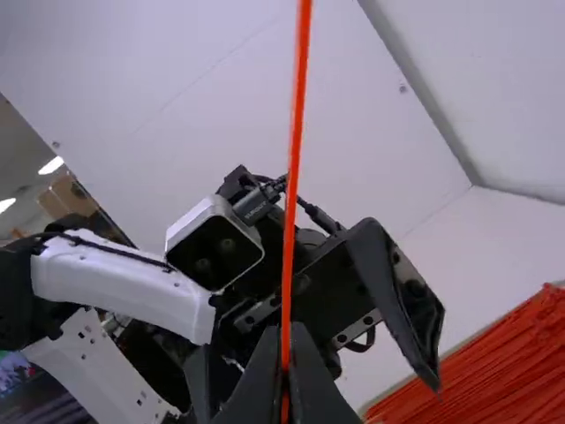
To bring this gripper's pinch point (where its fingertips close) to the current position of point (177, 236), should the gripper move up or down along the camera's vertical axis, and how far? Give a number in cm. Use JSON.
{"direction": "up", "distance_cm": 2.4}

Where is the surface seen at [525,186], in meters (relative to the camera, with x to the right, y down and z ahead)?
(0.504, -0.061, 0.714)

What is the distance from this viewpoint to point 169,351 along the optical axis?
6.602 ft

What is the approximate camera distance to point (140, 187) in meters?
0.807

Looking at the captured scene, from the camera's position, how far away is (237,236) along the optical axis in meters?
0.189

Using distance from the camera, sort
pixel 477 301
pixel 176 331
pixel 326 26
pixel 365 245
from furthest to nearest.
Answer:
pixel 326 26 → pixel 477 301 → pixel 176 331 → pixel 365 245

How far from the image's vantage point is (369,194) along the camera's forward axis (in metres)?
0.851

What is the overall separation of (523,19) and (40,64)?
89.7 centimetres

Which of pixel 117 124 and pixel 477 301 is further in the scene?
pixel 117 124

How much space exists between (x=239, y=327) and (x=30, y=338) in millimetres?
256

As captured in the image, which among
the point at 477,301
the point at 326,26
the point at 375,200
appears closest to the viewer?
the point at 477,301

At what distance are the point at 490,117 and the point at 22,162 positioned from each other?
11.623ft

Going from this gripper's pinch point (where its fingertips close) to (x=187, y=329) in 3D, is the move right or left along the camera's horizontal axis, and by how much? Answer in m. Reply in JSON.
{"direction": "left", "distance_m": 0.086}

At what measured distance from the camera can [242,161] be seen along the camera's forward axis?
811 mm

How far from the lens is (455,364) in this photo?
1.549ft

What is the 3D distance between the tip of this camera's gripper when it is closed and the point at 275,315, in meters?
0.127

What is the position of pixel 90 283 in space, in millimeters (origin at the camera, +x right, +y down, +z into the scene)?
(-178, 62, 317)

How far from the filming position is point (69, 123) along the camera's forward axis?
2.514 ft

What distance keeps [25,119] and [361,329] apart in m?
0.877

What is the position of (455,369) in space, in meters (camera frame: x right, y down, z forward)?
(0.234, 0.208, 0.466)

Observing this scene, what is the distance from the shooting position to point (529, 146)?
627mm

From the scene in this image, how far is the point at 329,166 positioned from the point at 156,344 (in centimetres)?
174.6

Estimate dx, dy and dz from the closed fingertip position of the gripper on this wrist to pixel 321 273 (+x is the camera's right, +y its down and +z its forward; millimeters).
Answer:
(21, -2, 105)

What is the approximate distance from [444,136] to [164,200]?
69.2 cm

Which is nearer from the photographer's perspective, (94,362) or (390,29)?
(94,362)

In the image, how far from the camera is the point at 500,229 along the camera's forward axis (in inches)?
26.14

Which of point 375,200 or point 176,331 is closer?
point 176,331
